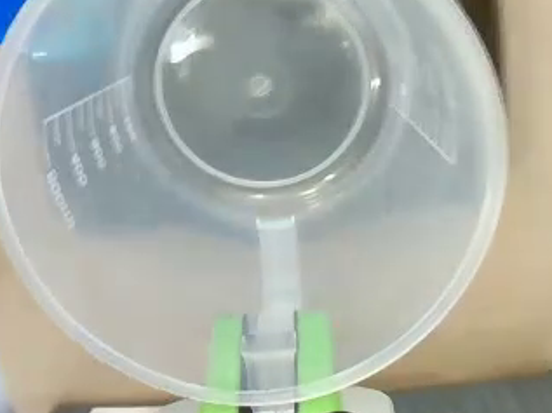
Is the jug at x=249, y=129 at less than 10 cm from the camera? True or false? false
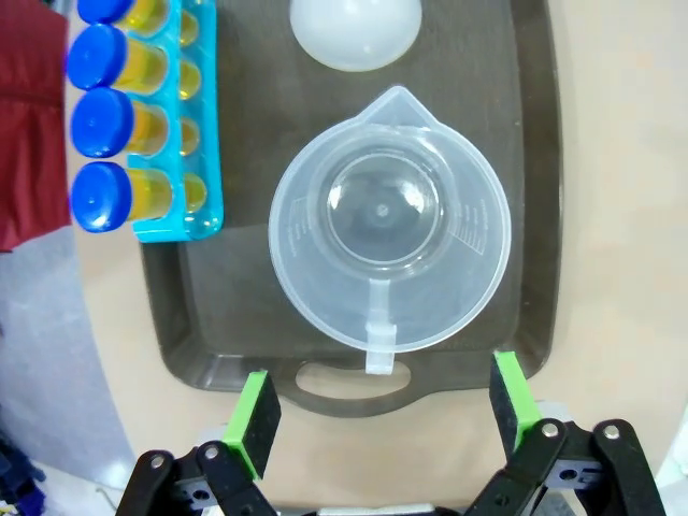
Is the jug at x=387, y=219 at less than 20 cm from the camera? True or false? false
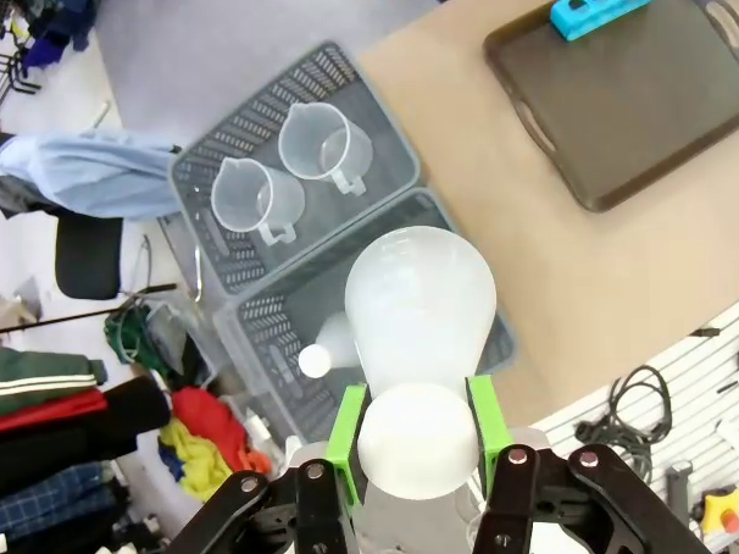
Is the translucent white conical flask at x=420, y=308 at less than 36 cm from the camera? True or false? true
